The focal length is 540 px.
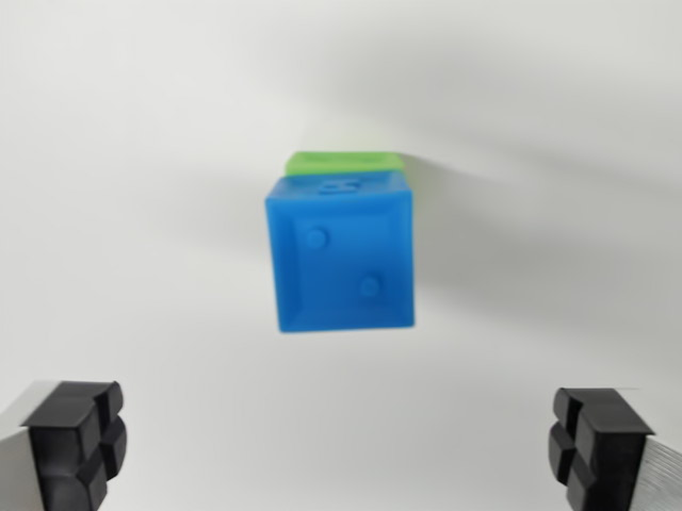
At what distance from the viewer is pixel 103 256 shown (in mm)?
316

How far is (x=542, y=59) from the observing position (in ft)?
0.932

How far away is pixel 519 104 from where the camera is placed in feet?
0.954

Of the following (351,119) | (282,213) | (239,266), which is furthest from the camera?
(239,266)

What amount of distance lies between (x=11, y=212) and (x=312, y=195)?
21.0 centimetres

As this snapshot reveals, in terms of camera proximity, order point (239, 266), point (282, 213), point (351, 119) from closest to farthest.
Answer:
point (282, 213) < point (351, 119) < point (239, 266)

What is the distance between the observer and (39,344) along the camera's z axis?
0.333 meters

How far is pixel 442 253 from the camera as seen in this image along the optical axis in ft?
1.034

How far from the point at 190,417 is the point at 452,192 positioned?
217mm

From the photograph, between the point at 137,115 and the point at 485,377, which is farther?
the point at 485,377

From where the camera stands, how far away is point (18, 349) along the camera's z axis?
335mm

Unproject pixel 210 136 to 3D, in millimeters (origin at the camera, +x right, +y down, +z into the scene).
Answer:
(-76, -66, 296)

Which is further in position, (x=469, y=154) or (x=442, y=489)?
(x=442, y=489)

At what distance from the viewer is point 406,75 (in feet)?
0.940

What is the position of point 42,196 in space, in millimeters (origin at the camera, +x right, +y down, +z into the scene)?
(-173, -34, 307)

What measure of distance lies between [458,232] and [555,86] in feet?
0.303

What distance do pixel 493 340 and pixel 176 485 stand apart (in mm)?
231

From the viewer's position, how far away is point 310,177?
235mm

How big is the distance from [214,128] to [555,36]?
0.186 metres

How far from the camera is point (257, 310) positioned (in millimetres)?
326

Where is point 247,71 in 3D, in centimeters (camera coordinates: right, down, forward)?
(-5.4, -9.8, 28.6)

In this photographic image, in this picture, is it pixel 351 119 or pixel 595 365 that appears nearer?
pixel 351 119

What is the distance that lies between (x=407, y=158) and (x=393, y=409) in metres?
0.159
